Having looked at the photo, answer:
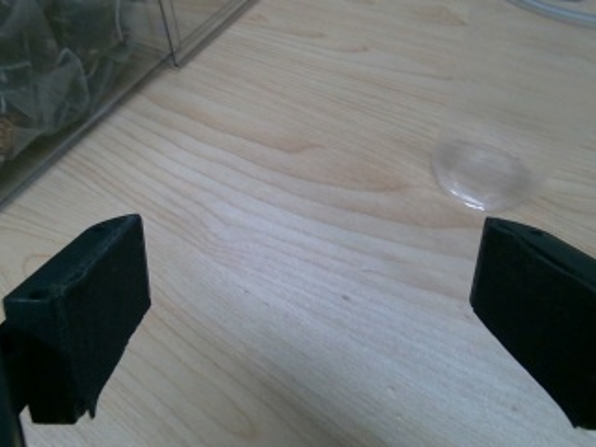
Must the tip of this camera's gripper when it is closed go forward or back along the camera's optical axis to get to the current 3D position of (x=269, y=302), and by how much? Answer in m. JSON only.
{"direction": "forward", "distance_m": 0.051}

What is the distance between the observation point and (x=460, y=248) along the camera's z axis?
181 mm

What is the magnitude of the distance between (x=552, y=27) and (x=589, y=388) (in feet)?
0.37

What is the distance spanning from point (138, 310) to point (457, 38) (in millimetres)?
278

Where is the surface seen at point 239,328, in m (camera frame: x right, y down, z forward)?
(-0.023, 0.041, 0.157)

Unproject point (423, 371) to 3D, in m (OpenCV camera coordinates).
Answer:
(0.046, 0.054, 0.150)

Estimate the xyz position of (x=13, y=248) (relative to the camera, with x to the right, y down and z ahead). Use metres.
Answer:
(-0.129, 0.011, 0.176)

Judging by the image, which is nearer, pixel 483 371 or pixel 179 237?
pixel 483 371

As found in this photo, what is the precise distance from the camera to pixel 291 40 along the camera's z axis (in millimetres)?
274

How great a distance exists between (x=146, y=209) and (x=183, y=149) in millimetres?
42

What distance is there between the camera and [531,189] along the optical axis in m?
0.19

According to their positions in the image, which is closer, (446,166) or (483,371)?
(483,371)

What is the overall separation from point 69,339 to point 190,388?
93mm

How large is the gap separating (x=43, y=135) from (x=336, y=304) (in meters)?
0.16

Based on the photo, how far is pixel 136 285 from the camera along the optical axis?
8.6cm

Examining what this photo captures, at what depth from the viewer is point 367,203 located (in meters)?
0.19

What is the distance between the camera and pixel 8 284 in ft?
0.54

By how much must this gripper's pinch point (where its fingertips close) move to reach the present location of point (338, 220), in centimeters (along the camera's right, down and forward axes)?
(1.6, -0.8, 7.5)

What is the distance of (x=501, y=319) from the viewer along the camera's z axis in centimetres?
8.7

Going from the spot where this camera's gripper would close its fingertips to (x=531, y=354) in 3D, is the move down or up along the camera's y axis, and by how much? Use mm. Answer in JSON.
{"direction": "down", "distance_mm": 19}

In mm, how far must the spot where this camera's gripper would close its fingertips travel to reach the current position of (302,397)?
63

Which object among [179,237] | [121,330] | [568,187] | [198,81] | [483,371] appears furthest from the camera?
[198,81]

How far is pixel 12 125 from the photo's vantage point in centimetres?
17.6

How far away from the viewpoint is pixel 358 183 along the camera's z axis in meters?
0.20

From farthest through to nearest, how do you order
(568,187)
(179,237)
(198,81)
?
(198,81) → (568,187) → (179,237)

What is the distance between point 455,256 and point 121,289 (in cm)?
14.3

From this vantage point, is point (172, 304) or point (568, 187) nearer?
point (172, 304)
